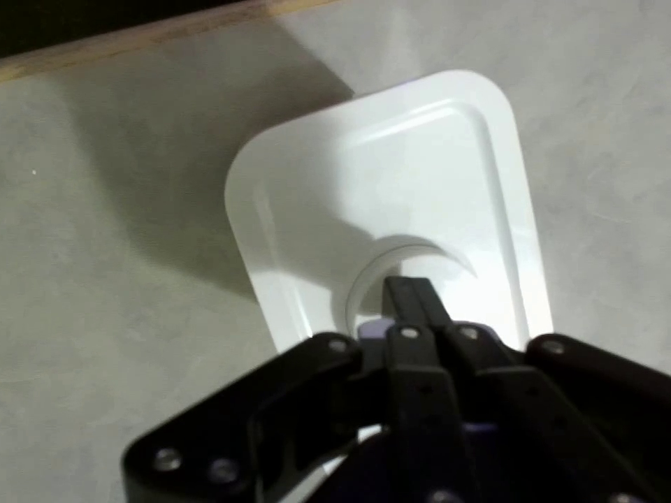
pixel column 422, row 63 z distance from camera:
332mm
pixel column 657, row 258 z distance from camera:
409mm
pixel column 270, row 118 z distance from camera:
324mm
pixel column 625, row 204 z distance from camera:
389mm
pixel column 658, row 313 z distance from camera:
424mm
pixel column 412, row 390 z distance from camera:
97mm
